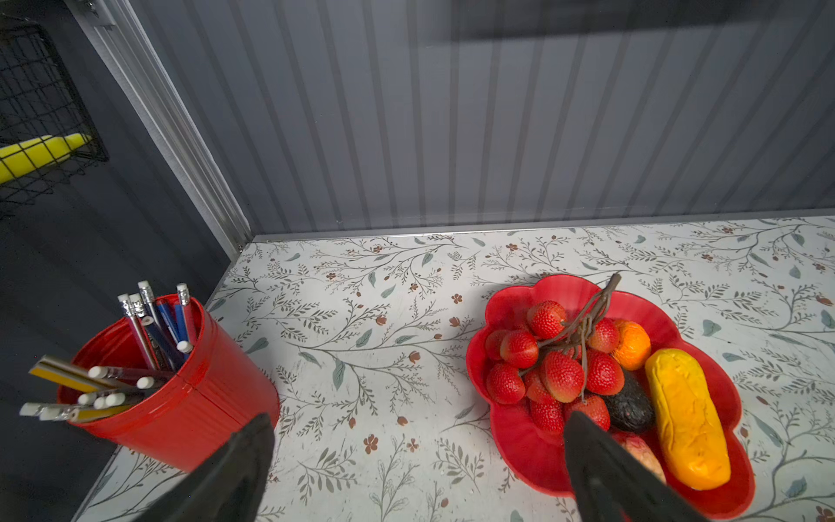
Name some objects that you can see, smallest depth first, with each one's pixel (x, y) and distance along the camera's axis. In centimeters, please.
1. red bucket: [217, 391]; 25.3 cm
2. red strawberry-like fruit: [562, 376]; 25.5 cm
3. pencil: [185, 308]; 26.5 cm
4. red strawberry-like fruit: [606, 376]; 27.2 cm
5. dark green avocado: [631, 409]; 27.8 cm
6. red flower-shaped bowl: [537, 458]; 28.0 cm
7. red strawberry-like fruit: [545, 319]; 28.1 cm
8. red strawberry-like fruit: [519, 349]; 28.2 cm
9. red strawberry-like fruit: [536, 391]; 28.4 cm
10. red strawberry-like fruit: [504, 385]; 28.9 cm
11. red strawberry-like fruit: [548, 417]; 29.2 cm
12. red strawberry-like fruit: [605, 337]; 30.3 cm
13. orange fruit: [633, 349]; 31.7 cm
14. red strawberry-like fruit: [493, 342]; 32.7 cm

